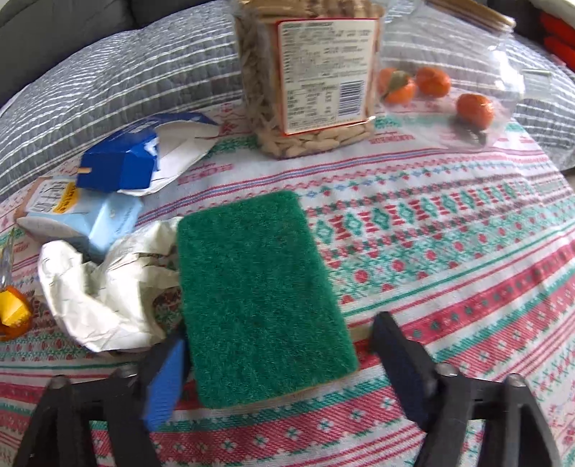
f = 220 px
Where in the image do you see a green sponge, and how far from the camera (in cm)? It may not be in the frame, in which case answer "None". (258,287), 8.6 cm
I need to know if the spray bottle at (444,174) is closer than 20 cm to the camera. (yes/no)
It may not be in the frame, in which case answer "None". None
